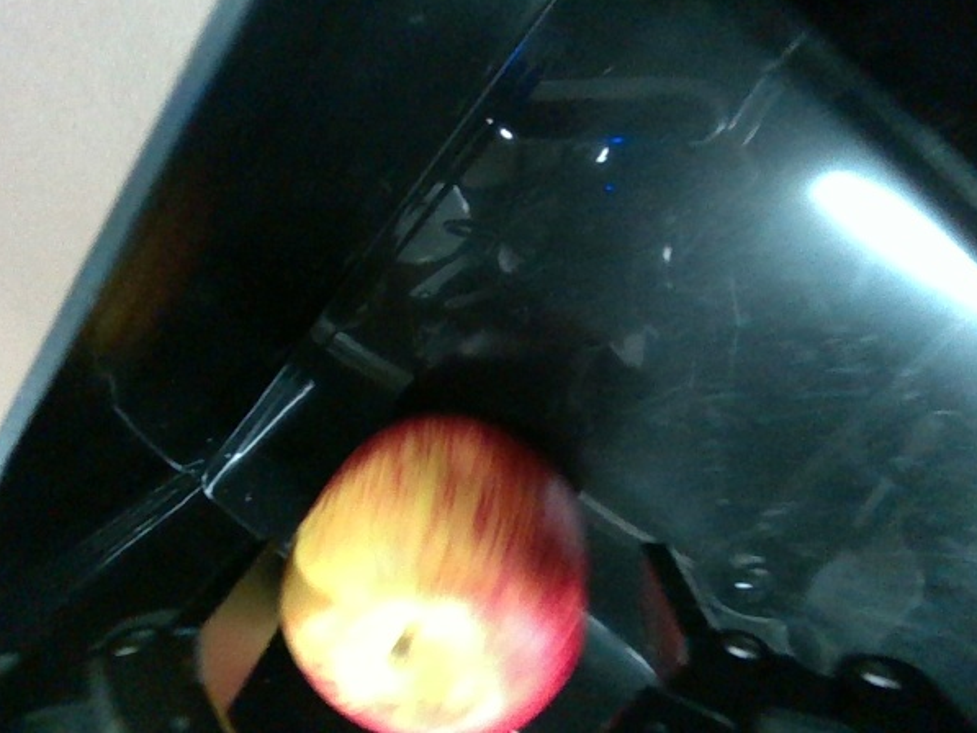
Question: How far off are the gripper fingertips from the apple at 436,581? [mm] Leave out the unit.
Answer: 39

